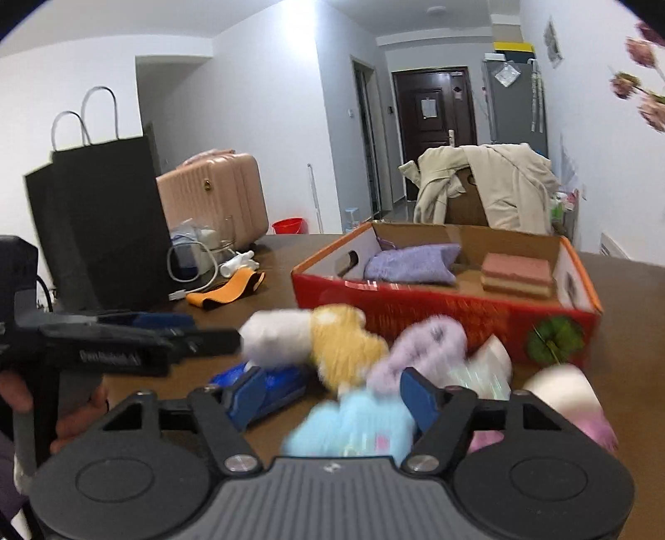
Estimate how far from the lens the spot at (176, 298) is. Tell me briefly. About 50.7 cm from the camera.
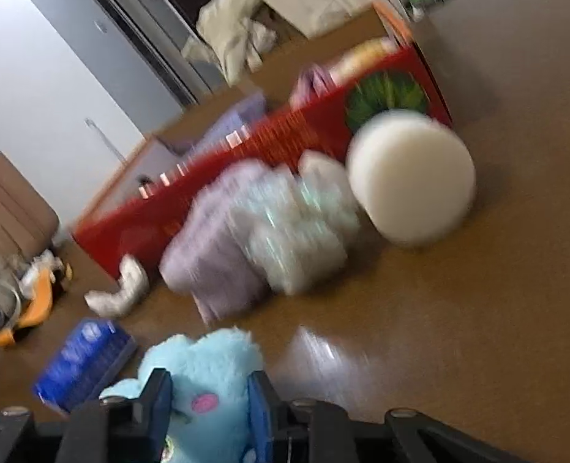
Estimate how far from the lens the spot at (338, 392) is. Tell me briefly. About 18.4 cm from the camera.
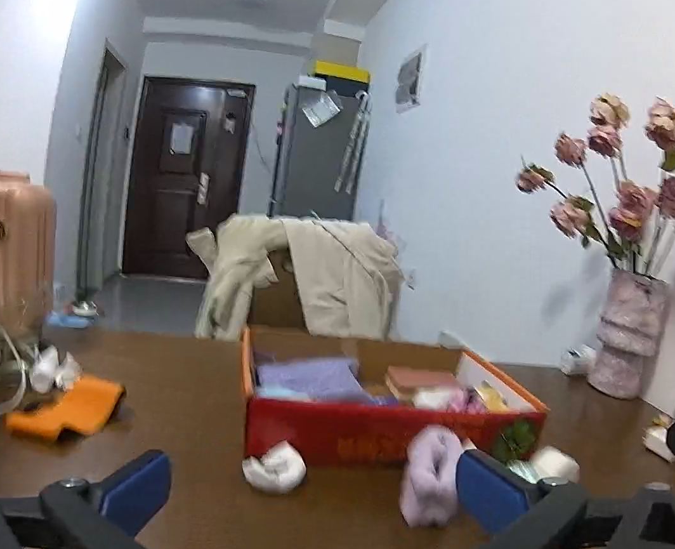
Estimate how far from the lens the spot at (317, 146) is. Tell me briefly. About 311.6 cm from the camera.
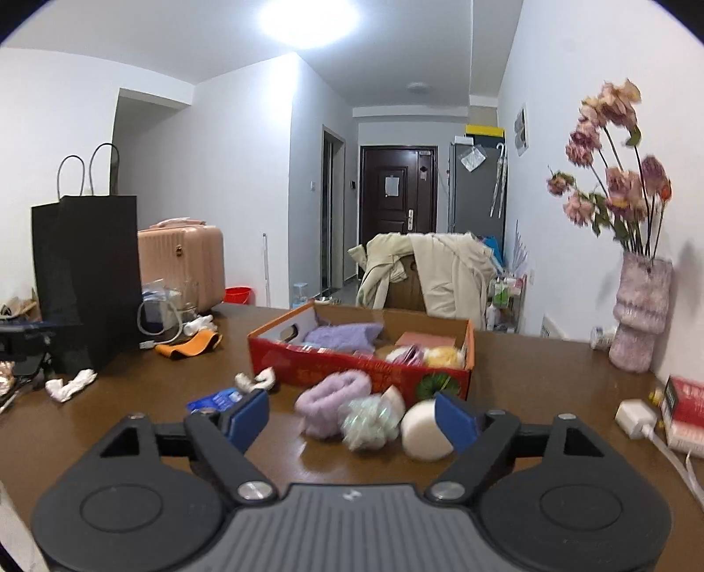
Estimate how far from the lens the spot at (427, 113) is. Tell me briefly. About 383.2 cm from the camera.
